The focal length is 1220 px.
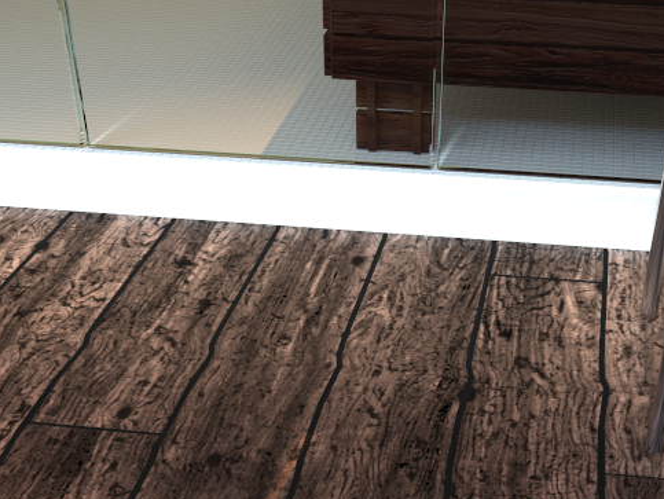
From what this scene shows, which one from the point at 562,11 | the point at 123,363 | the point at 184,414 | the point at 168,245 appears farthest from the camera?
the point at 168,245

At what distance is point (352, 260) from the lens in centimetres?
229

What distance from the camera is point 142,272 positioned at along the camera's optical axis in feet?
7.40

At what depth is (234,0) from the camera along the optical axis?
7.40 ft

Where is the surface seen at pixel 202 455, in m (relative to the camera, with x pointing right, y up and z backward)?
(-0.19, -0.30, -1.74)

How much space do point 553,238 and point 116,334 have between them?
848mm

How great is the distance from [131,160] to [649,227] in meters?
1.01

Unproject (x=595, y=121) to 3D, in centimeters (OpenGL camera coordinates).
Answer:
(48, 23, -223)

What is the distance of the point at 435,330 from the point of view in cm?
205

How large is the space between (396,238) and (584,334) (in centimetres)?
49

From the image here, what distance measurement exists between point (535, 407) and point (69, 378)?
0.73 meters

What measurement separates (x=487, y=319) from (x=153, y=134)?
776mm

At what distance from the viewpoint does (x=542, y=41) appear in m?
2.18

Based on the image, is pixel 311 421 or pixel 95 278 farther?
pixel 95 278

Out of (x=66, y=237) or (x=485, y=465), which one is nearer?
(x=485, y=465)

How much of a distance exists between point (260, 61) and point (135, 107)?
273 millimetres

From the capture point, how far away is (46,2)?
2.32 m

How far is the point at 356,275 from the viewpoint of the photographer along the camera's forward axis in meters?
2.24

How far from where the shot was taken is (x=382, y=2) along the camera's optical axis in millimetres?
2202

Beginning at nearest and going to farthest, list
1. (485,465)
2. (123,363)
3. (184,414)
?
(485,465) → (184,414) → (123,363)

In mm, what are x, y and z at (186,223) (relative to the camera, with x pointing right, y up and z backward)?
(-287, 49, -2450)

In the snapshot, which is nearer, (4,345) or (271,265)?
(4,345)

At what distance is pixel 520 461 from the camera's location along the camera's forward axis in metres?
1.71
